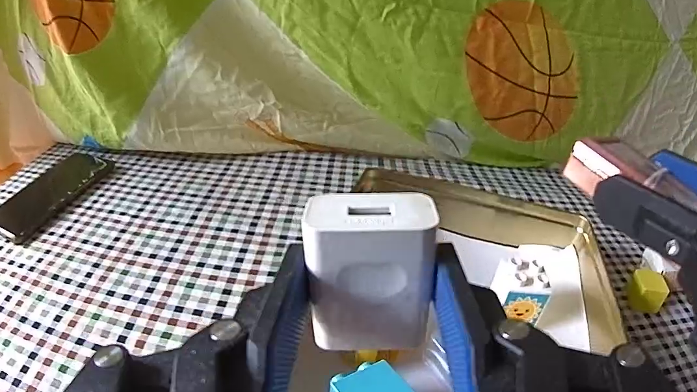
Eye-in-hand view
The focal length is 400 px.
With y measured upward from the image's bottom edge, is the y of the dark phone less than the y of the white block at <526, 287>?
no
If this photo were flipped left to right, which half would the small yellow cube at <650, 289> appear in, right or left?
left
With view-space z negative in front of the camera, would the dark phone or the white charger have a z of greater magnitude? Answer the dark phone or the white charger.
the dark phone
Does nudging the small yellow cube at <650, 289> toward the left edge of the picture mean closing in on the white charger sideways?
yes
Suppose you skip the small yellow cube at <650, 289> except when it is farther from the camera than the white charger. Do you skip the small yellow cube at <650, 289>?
no
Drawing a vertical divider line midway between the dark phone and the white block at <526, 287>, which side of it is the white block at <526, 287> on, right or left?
right
